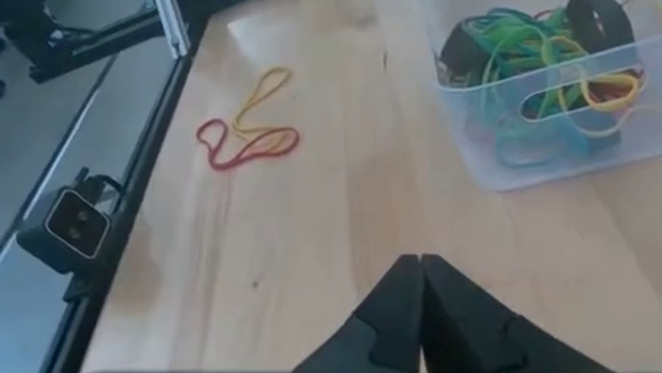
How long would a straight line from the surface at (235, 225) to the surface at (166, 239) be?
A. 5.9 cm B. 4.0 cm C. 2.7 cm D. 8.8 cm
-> A
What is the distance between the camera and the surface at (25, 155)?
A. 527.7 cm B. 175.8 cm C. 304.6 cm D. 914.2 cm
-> C
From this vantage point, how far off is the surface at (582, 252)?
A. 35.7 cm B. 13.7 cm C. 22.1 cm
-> C
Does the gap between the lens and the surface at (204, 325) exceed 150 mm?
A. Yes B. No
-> A
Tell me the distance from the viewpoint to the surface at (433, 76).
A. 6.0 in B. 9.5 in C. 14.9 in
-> C
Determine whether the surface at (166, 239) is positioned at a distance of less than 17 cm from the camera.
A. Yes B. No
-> B
